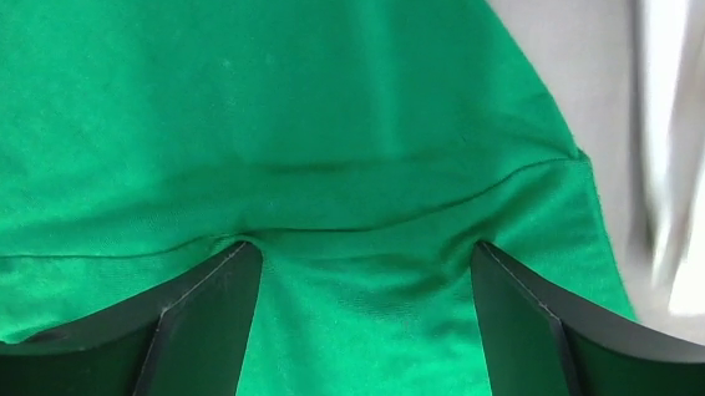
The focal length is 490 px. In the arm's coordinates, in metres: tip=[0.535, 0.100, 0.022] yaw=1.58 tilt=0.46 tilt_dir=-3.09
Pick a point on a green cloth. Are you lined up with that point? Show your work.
Green cloth: at (209, 70)
Where the gripper would land: (361, 250)
Offset right in the picture ≈ -0.040 m
Offset up in the picture ≈ 0.054 m
Picture right, in the arm's axes = (cos(yaw), sin(yaw)) = (cos(1.58), sin(1.58)) = (-0.009, 1.000)
Picture up, in the arm's axes = (-sin(yaw), cos(yaw)) = (-1.000, -0.009)
Move = offset right * picture right + offset up * picture up = -0.040 * (-0.009, 1.000) + 0.054 * (-1.000, -0.009) = (-0.054, -0.040) m
New position = tip + move = (0.535, 0.100) + (-0.054, -0.040) = (0.481, 0.060) m
Length of the move = sqrt((-0.054)^2 + (-0.040)^2) = 0.067 m
Lined up (within 0.02 m)? 0.067 >= 0.02, so no
